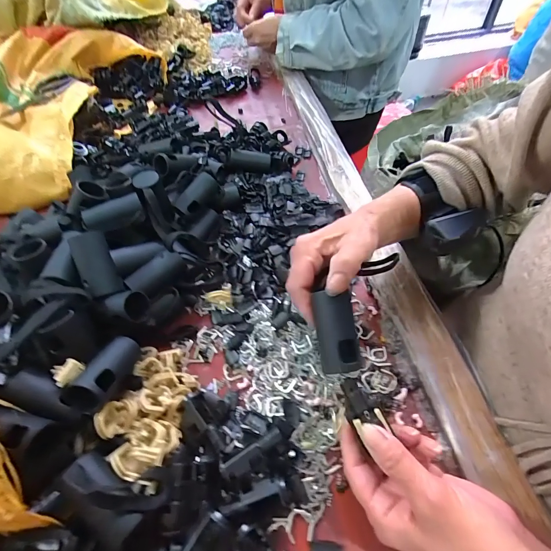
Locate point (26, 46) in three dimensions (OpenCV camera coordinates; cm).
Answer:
(-51.2, -47.2, 65.5)

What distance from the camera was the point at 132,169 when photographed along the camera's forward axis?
446 millimetres

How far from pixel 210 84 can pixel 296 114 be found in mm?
207

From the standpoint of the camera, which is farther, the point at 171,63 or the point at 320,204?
the point at 171,63

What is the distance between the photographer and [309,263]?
0.839 ft

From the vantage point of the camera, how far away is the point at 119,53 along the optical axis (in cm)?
68.3

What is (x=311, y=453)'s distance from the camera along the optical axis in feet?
0.877

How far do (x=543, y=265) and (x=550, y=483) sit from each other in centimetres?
14.9

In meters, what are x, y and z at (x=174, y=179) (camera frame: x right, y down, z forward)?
(-0.146, -0.139, 0.460)

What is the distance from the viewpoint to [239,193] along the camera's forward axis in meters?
0.445

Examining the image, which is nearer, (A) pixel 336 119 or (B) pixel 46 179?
(B) pixel 46 179

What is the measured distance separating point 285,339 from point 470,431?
173 mm

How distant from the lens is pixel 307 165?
20.26 inches

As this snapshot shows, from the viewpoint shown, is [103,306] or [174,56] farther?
[174,56]

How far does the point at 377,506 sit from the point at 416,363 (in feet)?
0.442

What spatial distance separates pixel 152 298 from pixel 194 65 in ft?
2.096

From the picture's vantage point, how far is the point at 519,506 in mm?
228

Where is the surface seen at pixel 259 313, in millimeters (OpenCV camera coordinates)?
(-17, 41, 348)

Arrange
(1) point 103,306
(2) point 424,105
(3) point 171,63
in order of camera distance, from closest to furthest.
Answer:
(1) point 103,306
(3) point 171,63
(2) point 424,105

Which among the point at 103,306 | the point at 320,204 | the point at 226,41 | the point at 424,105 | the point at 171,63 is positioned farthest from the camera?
the point at 424,105

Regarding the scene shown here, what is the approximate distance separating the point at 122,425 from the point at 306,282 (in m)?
0.191

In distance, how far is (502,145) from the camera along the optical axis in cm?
28.6

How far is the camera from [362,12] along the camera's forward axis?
0.522 m
